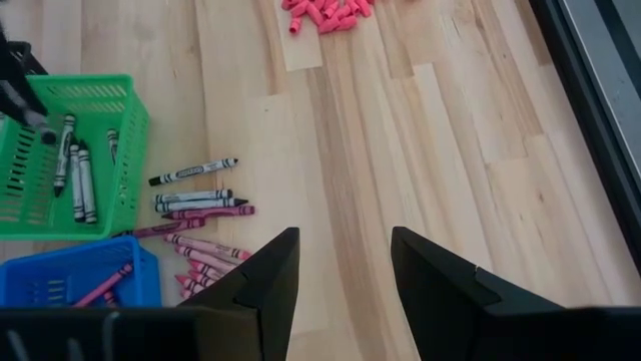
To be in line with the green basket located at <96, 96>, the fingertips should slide 9.1 inches left.
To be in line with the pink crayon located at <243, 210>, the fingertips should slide 3.3 inches left.
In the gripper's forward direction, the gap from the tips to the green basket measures 9.3 inches.
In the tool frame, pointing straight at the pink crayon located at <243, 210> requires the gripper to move down.
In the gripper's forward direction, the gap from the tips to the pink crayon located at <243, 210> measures 7.6 inches.
